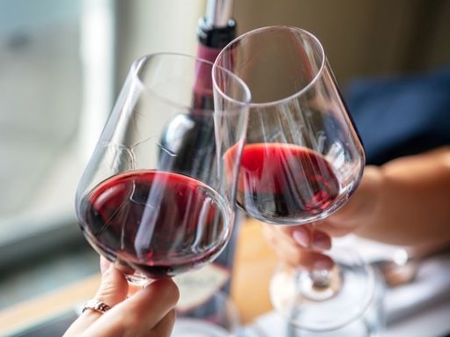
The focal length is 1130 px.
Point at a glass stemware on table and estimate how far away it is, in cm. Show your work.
Pixel: (298, 166)
Edges: (272, 26), (330, 327)
Size in the image = √((330 − 272)² + (327 − 26)²) = 307 px
Physical size ≈ 19.4 cm
Depth = focal length × physical size / size in the image = 1130 × 19.4 / 307 = 71.4 cm
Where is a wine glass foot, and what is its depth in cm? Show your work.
Pixel: (322, 296)
Edges: (272, 303), (375, 282)
Size in the image = √((375 − 272)² + (303 − 282)²) = 105 px
Physical size ≈ 8.3 cm
Depth = focal length × physical size / size in the image = 1130 × 8.3 / 105 = 89.3 cm
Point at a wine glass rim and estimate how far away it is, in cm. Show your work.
Pixel: (203, 62)
Edges: (131, 64), (249, 99)
Size in the image = √((249 − 131)² + (99 − 64)²) = 123 px
Physical size ≈ 7.3 cm
Depth = focal length × physical size / size in the image = 1130 × 7.3 / 123 = 67.1 cm
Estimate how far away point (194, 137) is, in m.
0.640
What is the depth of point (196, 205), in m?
0.640
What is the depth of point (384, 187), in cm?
89.6
